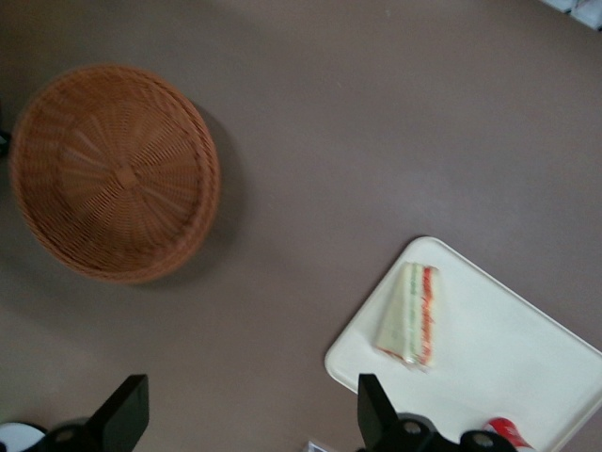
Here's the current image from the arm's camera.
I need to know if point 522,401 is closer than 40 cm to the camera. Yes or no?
no

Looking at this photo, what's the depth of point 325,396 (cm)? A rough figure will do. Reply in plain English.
From the lens, point 325,396 is about 57 cm away.

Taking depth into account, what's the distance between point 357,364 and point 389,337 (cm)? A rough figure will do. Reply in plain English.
The distance from point 357,364 to point 389,337 is 7 cm.

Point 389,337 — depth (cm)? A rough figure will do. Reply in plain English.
Point 389,337 appears at a camera distance of 55 cm.

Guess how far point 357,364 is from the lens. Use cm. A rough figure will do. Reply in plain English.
Seen from the camera, point 357,364 lies at a depth of 56 cm.

